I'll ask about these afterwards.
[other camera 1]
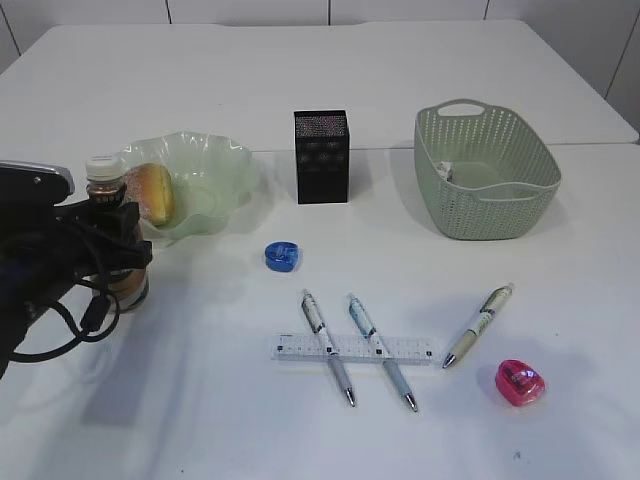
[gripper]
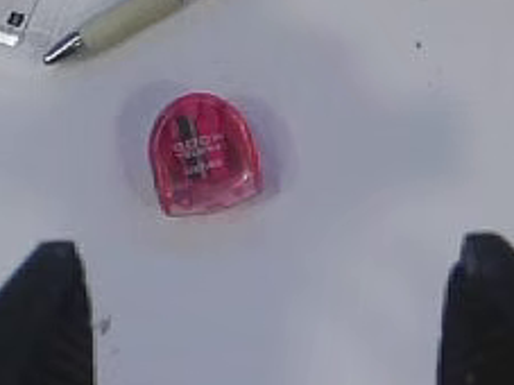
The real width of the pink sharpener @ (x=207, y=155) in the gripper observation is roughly 3.7 centimetres.
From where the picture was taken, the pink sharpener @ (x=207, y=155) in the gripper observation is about 37.9 centimetres away.
